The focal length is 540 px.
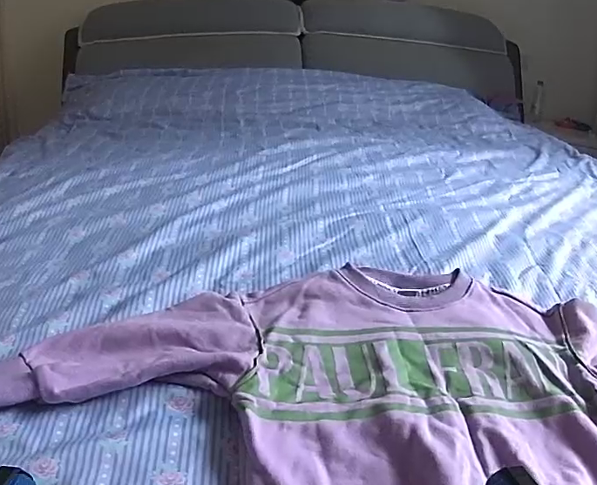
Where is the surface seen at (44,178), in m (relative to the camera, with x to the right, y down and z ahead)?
(-0.499, -0.139, 0.974)

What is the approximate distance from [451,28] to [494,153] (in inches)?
40.01

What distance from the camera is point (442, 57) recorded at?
80.51 inches

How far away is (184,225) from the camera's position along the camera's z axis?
75.7 centimetres

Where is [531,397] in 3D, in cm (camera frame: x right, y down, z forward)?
(22.6, 14.1, 46.4)

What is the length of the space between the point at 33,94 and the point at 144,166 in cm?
166.1

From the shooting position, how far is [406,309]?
0.581 meters

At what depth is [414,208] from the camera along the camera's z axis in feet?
2.841

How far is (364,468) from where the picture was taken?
15.54 inches

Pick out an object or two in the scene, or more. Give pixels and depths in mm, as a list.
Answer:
- blue striped floral cover (267, 180): 948 mm
- small purple sweatshirt (407, 424): 420 mm

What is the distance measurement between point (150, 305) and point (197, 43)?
1.661m

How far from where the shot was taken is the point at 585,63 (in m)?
2.346

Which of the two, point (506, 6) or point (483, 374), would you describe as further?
point (506, 6)

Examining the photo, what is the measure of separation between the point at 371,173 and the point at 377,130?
45.5 centimetres

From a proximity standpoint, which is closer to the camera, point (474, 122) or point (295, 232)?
point (295, 232)

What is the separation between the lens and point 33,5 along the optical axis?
2103 mm

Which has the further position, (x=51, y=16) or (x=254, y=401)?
(x=51, y=16)

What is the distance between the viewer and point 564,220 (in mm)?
892
